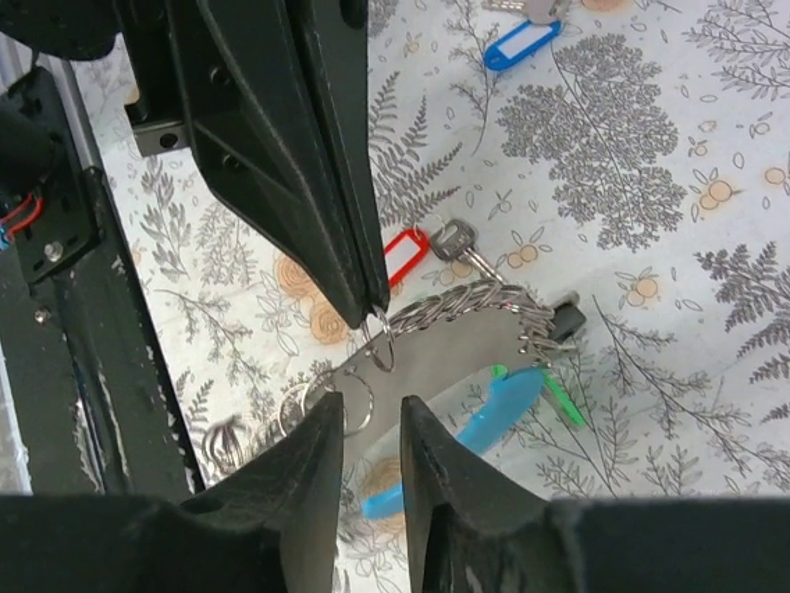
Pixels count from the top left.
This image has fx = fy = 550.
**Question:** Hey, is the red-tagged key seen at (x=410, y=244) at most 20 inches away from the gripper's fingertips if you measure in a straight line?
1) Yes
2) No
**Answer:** 1

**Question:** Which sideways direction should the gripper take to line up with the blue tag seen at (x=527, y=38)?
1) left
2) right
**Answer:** 2

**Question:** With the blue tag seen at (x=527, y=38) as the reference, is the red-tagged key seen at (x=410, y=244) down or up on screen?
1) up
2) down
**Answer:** 2

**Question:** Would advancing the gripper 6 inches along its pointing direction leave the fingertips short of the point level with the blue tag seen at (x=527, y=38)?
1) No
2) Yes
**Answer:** 2

